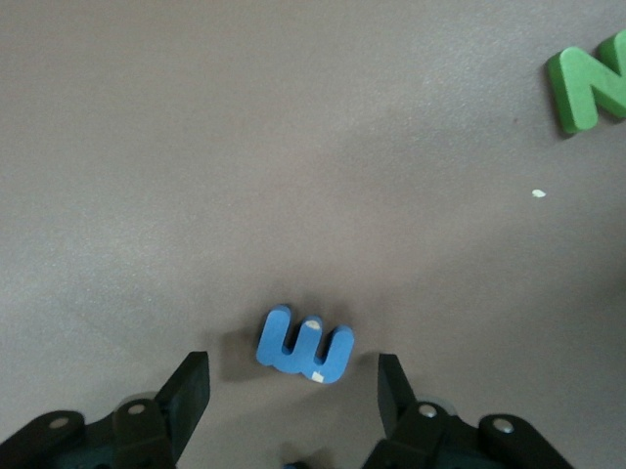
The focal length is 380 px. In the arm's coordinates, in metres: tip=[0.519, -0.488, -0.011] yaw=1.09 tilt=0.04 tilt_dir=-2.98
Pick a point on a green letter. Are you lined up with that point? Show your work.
Green letter: pixel (585, 82)
Where the gripper would land: (292, 381)
Error right in the image ≈ 0.115 m
Error up in the image ≈ 0.121 m
Image right, in the arm's axes = (cos(yaw), sin(yaw)) = (cos(1.09), sin(1.09)) = (0.462, 0.887)
Image up, in the arm's axes = (-sin(yaw), cos(yaw)) = (-0.887, 0.462)
Move = error right × image right + error up × image up = 0.115 × (0.462, 0.887) + 0.121 × (-0.887, 0.462) = (-0.054, 0.158) m
New position = tip + move = (0.519, -0.488) + (-0.054, 0.158) = (0.465, -0.330) m
Length of the move = √((-0.054)² + 0.158²) = 0.167 m
Lined up (within 0.02 m)? 0.167 ≥ 0.02, so no
